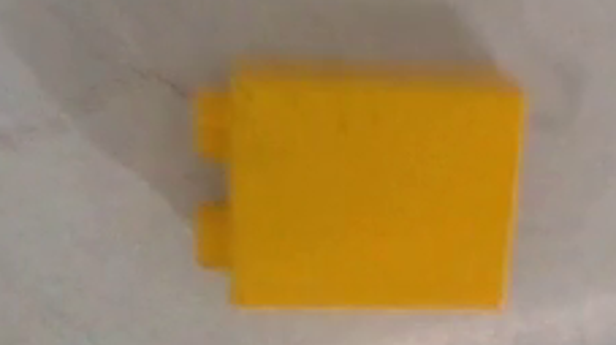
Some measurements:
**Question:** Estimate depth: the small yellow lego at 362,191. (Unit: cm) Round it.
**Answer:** Maybe 14 centimeters.

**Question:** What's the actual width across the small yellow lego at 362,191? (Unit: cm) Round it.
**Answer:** Around 4 centimeters, I'd say.

